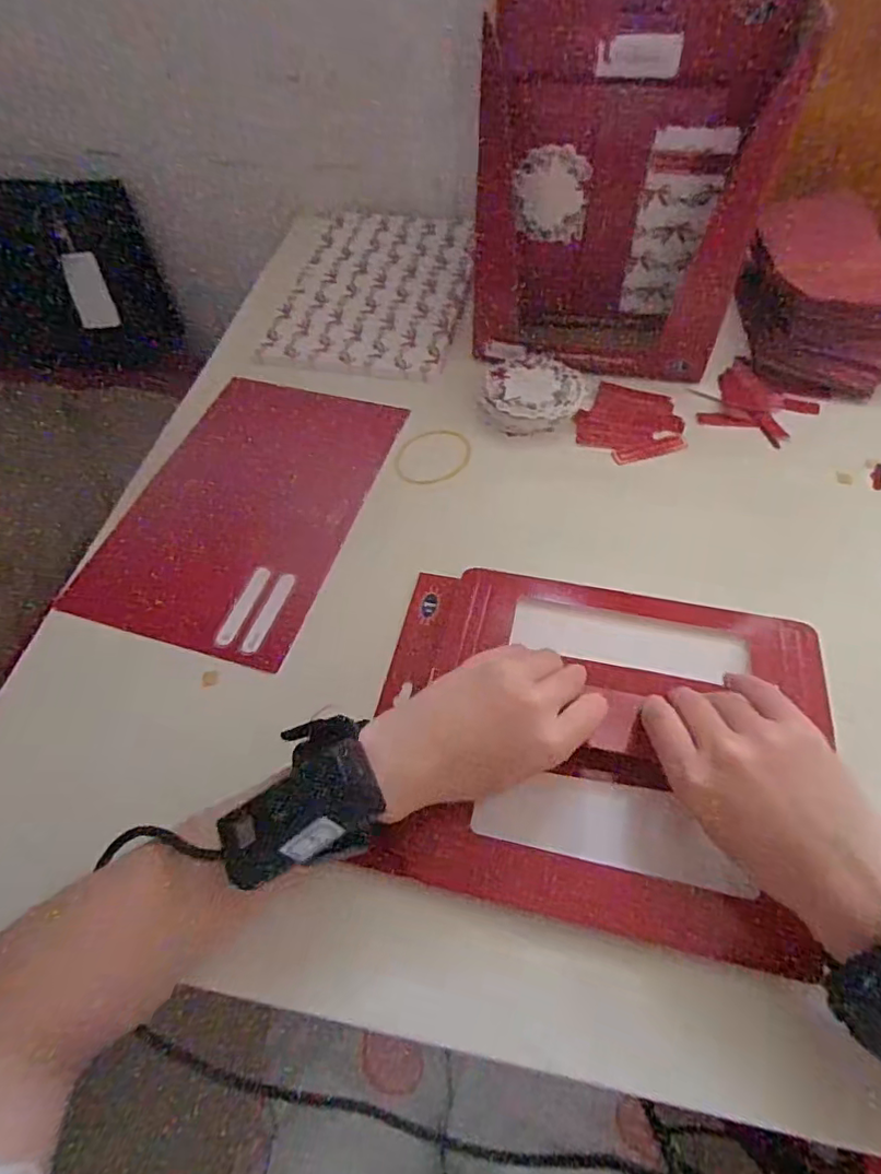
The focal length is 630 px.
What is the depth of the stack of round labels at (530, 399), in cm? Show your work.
Edge pixels: (480, 393), (593, 393)
Physical span ~ 9.4 cm
Apparent span = 593 - 480 = 113 px
Depth = focal length * physical span / apparent span = 630 * 9.4 / 113 = 52.4 cm
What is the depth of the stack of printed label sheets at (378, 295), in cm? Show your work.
Edge pixels: (275, 311), (463, 310)
Physical span ~ 18.7 cm
Apparent span = sqrt((463 - 275)**2 + (311 - 310)**2) = 188 px
Depth = focal length * physical span / apparent span = 630 * 18.7 / 188 = 62.7 cm
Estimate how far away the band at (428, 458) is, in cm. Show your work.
Edge pixels: (394, 458), (470, 457)
Physical span ~ 6.0 cm
Apparent span = sqrt((470 - 394)**2 + (458 - 457)**2) = 76 px
Depth = focal length * physical span / apparent span = 630 * 6.0 / 76 = 49.7 cm
